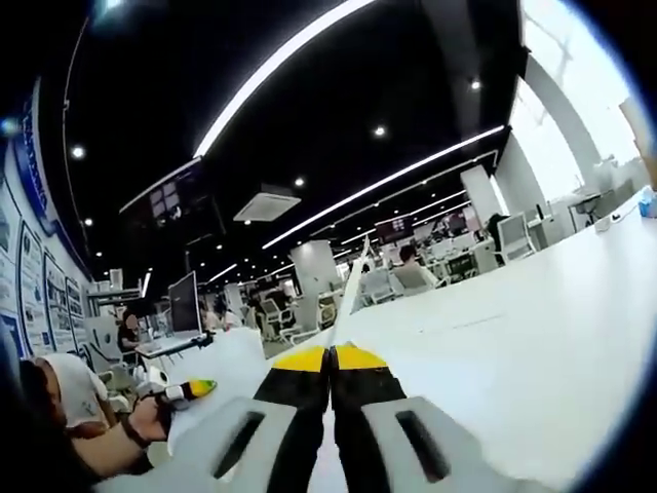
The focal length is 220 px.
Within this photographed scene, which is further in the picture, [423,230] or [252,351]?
[423,230]

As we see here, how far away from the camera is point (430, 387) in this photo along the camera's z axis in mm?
260

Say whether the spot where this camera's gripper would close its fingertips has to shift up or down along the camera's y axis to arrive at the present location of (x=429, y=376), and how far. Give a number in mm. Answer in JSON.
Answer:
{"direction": "down", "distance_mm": 162}

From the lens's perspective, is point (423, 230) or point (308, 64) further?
point (423, 230)

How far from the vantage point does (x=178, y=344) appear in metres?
0.557

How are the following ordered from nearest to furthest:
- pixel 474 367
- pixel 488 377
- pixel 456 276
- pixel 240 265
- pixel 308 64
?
pixel 488 377 → pixel 474 367 → pixel 308 64 → pixel 456 276 → pixel 240 265

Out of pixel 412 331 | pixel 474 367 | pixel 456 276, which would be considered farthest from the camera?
pixel 456 276

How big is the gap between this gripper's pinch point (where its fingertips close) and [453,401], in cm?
23.0

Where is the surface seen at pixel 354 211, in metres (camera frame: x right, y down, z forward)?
(0.628, -0.946, 5.243)

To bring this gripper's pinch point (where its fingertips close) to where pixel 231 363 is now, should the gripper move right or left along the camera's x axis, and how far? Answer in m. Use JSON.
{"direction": "left", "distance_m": 0.194}

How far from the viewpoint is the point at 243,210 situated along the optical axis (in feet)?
11.122

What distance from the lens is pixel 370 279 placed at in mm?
3912

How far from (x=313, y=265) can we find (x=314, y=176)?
2302 millimetres

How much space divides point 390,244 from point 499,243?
5.272ft

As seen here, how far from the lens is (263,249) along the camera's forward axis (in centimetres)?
533.2

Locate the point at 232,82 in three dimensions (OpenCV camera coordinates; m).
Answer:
(-0.977, -1.689, 1.537)

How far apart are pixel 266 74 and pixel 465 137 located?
4.017 meters

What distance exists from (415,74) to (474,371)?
3.039m

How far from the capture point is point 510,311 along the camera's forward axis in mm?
361

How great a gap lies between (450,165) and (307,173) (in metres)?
3.633

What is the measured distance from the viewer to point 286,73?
1662 mm

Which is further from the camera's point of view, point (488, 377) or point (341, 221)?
point (341, 221)

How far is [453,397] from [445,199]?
6065mm

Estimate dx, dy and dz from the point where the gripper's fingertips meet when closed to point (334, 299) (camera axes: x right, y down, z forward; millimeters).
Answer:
(80, 849, 3732)

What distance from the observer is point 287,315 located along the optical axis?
14.469 feet

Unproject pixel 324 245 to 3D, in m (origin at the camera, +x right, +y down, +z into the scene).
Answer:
(-0.106, -0.091, 5.508)

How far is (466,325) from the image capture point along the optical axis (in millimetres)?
431
